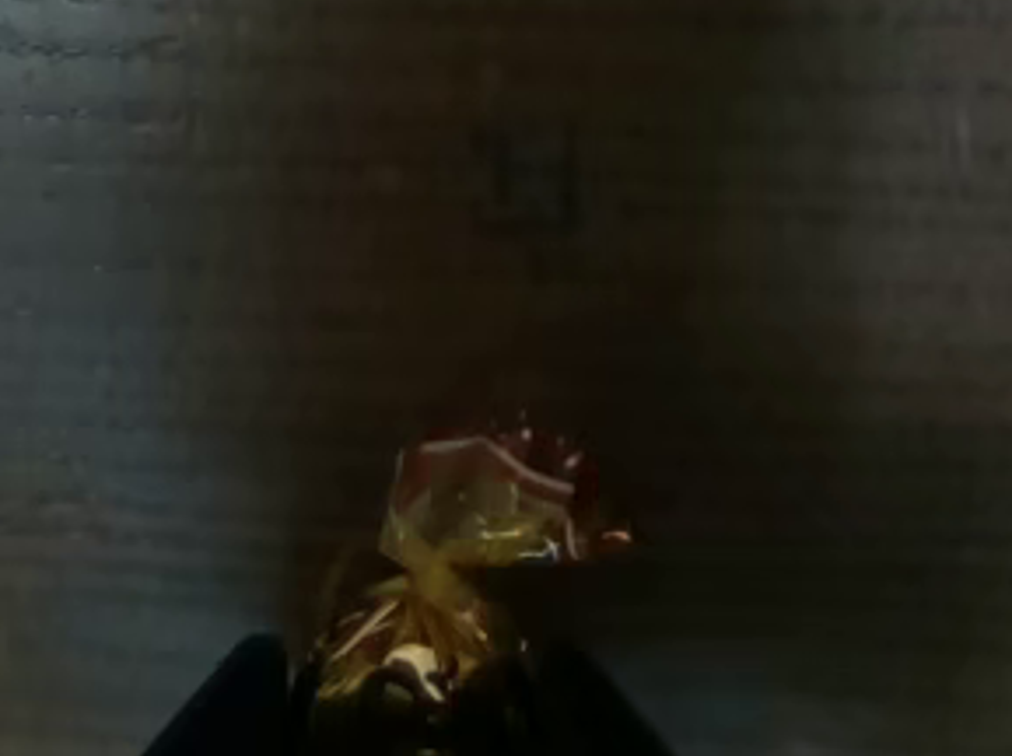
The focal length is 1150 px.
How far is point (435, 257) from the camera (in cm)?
9.5
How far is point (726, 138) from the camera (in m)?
0.09
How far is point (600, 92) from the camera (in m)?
0.09
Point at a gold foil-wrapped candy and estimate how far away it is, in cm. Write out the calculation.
Pixel: (411, 694)
Endpoints: (331, 619), (518, 698)
Size in pixels = sqrt((518 - 331)**2 + (698 - 619)**2) = 203 px
Actual size ~ 1.6 cm
Depth = focal length * actual size / size in pixels = 1150 * 1.6 / 203 = 9.1 cm
